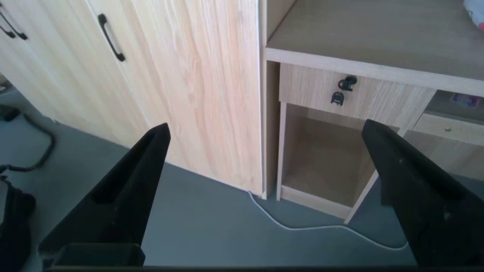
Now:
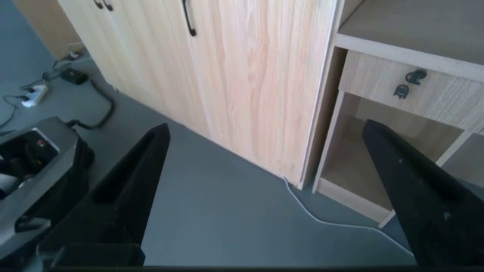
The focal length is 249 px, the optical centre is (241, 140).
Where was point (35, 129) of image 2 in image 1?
out of view
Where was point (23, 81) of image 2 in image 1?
out of view
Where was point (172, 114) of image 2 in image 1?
[120, 141]
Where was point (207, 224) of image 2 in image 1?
[173, 254]
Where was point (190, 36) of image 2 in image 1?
[118, 61]
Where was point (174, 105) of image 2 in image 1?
[120, 132]
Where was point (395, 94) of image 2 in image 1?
[332, 101]
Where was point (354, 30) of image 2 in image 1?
[282, 43]
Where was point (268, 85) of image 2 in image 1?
[210, 103]
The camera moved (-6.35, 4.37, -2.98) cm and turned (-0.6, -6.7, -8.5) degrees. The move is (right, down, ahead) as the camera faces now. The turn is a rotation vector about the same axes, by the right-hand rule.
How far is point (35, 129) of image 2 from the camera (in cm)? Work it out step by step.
Match in image 1: out of view, so can't triangulate
Depth ~ 96.7 cm
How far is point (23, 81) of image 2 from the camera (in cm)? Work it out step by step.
Match in image 1: out of view, so can't triangulate
Depth ~ 147.0 cm
